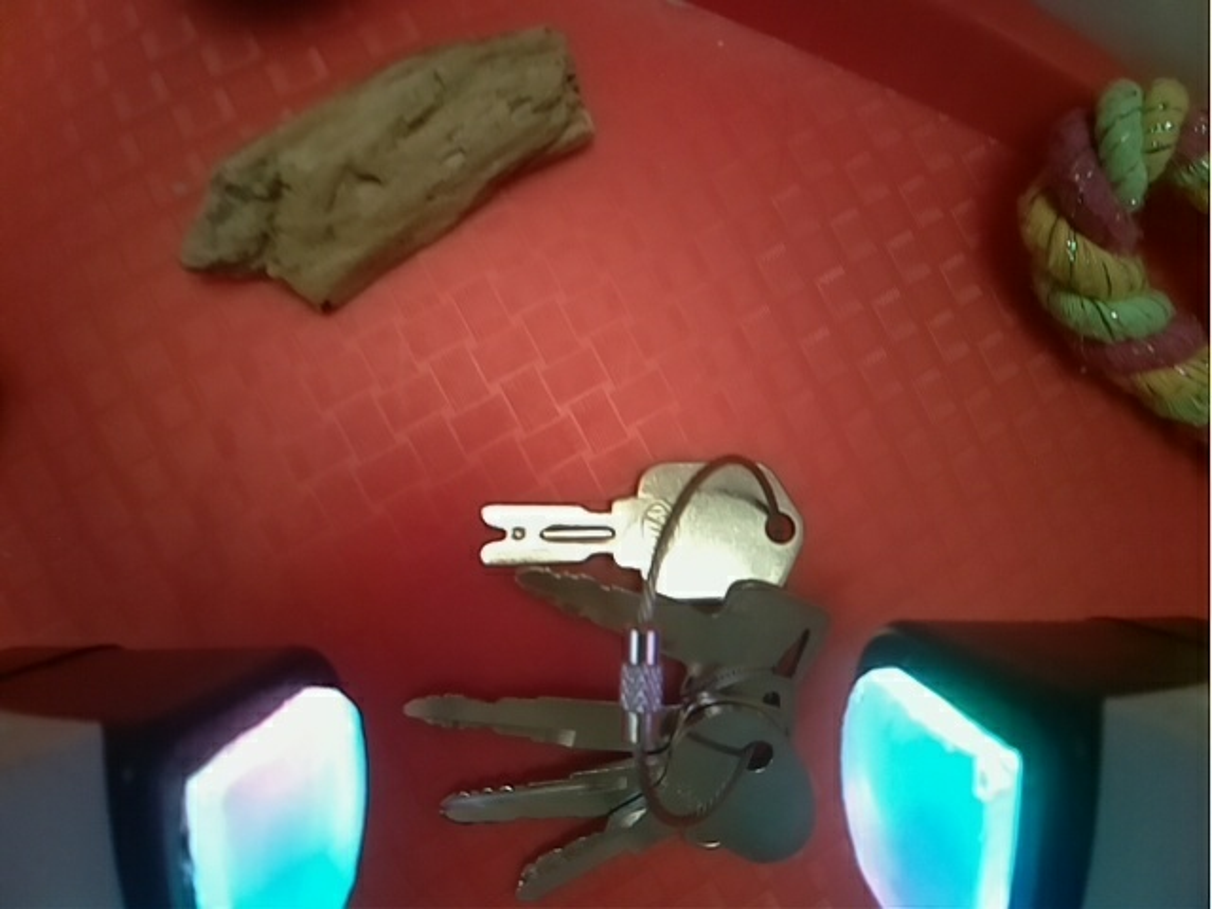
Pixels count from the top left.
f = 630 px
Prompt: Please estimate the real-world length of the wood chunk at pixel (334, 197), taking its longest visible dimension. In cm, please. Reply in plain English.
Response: 6.1 cm.

